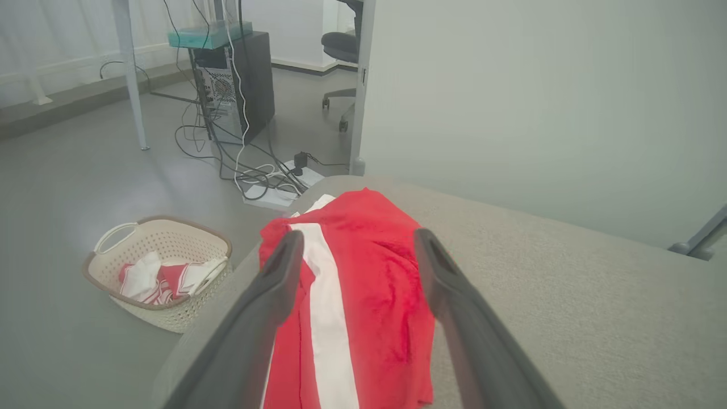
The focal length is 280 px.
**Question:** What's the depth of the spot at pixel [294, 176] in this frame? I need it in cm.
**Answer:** 122.0 centimeters

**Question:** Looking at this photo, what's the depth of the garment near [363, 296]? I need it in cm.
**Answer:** 29.7 centimeters

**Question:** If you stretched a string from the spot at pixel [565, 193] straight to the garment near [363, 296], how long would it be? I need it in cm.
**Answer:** 74.1 centimeters

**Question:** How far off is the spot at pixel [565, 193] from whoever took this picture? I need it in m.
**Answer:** 0.758 meters

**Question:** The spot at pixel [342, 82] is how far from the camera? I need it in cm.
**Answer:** 284.5 centimeters

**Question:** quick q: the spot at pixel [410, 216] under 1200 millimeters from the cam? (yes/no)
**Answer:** yes

